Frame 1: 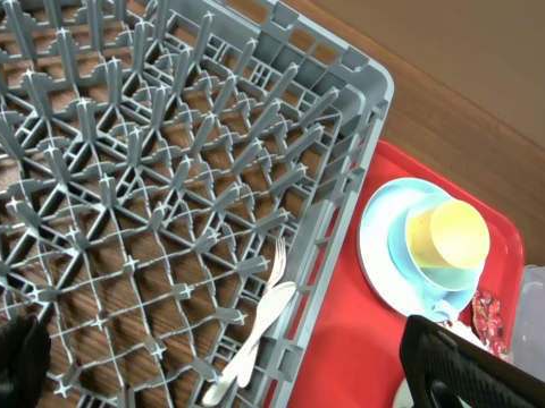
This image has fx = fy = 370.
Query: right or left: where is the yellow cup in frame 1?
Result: right
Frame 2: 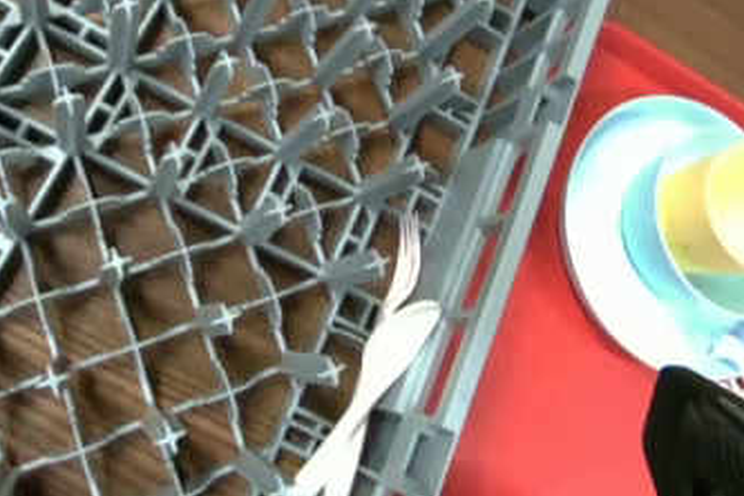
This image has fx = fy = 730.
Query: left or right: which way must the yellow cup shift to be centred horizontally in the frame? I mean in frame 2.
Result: left
